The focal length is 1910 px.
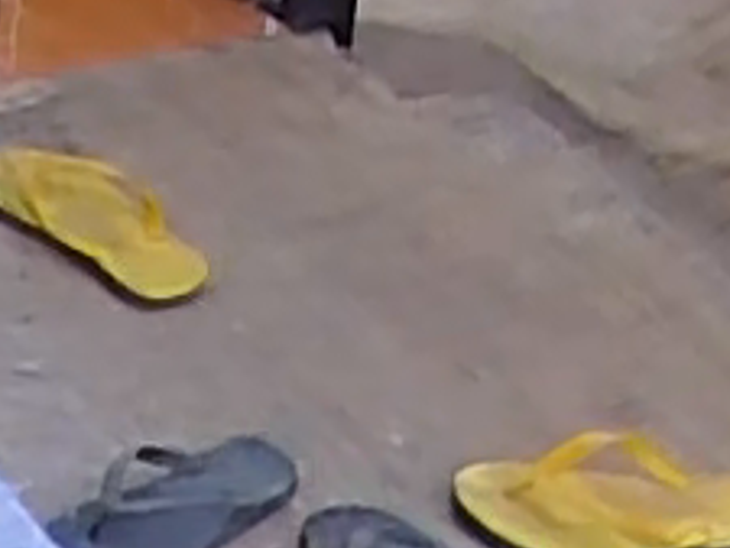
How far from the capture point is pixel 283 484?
1.383 meters

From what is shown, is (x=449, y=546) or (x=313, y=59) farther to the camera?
(x=313, y=59)

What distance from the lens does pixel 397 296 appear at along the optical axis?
1.607 m

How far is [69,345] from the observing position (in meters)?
1.477

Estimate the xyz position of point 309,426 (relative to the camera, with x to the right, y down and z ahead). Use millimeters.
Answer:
(-42, 115, 1449)

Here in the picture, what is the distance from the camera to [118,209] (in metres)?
1.639

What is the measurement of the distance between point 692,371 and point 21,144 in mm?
612

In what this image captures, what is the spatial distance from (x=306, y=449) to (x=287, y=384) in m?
0.062

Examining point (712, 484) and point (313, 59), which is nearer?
point (712, 484)

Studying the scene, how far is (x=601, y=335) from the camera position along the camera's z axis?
1624mm

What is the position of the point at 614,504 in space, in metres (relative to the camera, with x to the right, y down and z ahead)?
(0.179, 0.166, 1.400)

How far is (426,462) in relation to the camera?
1445 mm

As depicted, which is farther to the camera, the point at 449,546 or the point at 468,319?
the point at 468,319

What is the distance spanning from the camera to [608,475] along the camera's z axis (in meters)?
1.416

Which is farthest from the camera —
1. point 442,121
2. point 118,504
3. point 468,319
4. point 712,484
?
point 442,121

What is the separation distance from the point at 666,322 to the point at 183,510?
1.791 feet

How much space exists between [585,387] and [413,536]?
0.298m

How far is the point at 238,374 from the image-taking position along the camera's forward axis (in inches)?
57.97

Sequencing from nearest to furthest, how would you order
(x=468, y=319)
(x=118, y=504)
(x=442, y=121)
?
(x=118, y=504) → (x=468, y=319) → (x=442, y=121)

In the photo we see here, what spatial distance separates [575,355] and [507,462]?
0.210 m

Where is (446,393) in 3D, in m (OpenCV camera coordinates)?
(0.063, 0.094, 1.513)

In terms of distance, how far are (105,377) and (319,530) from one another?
0.227 m

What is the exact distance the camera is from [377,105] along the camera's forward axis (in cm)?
189.2
